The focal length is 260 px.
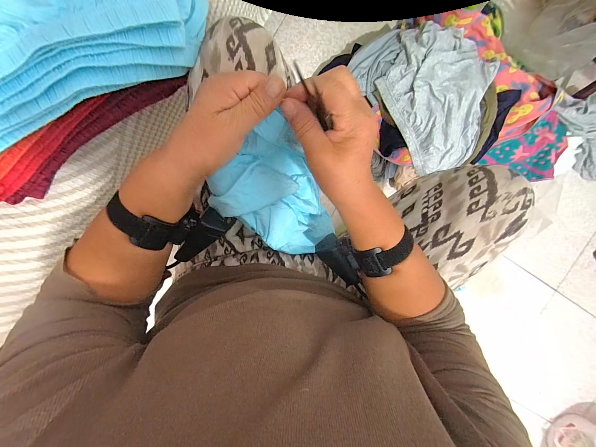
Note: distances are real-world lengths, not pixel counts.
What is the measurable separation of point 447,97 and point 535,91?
24.3 centimetres

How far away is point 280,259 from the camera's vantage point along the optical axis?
0.353 metres

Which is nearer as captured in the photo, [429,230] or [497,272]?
[429,230]

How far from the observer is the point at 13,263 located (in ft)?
1.183

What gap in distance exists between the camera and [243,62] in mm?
273

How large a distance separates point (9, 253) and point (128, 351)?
31.1 cm

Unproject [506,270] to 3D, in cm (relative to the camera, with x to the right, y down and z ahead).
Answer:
(71.8, 16.1, 88.8)

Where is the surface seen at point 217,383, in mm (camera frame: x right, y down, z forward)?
(-57, 114, 184)

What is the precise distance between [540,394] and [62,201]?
1.470 meters

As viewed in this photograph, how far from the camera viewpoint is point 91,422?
151mm

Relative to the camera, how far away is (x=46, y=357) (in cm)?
18.0

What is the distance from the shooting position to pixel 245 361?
200mm

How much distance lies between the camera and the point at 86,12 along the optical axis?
0.736 feet

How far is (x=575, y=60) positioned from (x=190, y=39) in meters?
0.825

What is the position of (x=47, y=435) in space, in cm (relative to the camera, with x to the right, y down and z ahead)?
(-13.7, 11.6, 14.1)

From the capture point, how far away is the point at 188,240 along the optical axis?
0.288 meters

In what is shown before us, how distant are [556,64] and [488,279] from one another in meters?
0.661

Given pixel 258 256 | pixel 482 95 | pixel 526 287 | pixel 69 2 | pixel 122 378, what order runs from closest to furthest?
1. pixel 122 378
2. pixel 69 2
3. pixel 258 256
4. pixel 482 95
5. pixel 526 287

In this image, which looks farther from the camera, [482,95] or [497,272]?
[497,272]

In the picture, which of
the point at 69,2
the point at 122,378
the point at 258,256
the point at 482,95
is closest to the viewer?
the point at 122,378

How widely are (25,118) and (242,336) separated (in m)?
0.297

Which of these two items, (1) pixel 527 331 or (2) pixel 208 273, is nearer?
(2) pixel 208 273

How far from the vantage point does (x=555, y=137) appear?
2.376ft
